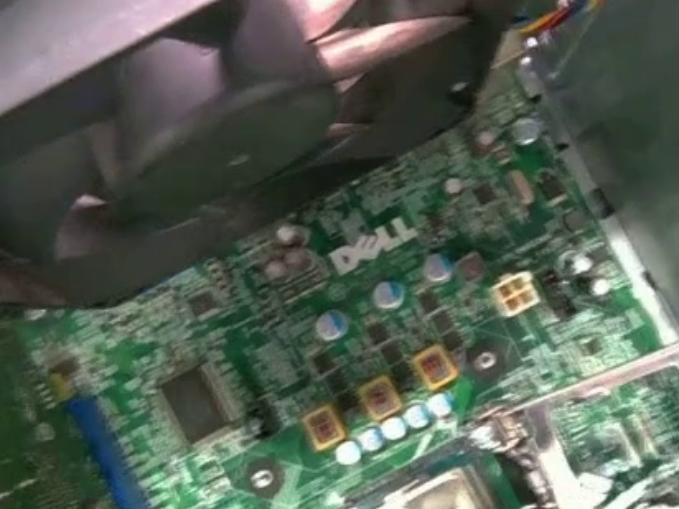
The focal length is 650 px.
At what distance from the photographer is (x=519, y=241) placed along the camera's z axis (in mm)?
193

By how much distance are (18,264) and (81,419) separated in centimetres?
9.0

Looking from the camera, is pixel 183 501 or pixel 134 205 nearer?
pixel 134 205

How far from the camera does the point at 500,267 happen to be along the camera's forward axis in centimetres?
19.2

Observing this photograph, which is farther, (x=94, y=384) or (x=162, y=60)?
(x=94, y=384)

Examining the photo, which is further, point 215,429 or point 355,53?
point 215,429

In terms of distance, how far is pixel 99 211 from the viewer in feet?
0.41

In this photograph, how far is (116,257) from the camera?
13.2 cm

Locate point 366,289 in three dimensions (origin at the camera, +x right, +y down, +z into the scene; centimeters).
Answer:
(0.8, 1.0, 19.6)

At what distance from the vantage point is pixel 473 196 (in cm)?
19.5

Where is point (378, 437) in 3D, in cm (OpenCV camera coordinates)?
(1.1, 5.2, 18.5)

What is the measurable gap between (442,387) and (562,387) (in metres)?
0.04

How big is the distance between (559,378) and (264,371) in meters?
0.09

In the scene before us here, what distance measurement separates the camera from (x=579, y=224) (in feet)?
0.62

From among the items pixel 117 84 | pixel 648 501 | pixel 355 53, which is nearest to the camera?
pixel 117 84

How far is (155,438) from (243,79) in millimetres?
142

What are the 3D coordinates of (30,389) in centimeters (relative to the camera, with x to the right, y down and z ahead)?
(-8.2, 3.6, 17.8)

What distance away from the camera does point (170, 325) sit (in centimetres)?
20.0

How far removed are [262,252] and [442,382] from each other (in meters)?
0.07

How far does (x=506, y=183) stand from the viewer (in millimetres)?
195

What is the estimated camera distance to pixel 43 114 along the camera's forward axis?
2.99 inches

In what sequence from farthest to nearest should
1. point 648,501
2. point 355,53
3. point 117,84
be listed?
1. point 648,501
2. point 355,53
3. point 117,84

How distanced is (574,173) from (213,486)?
147 mm
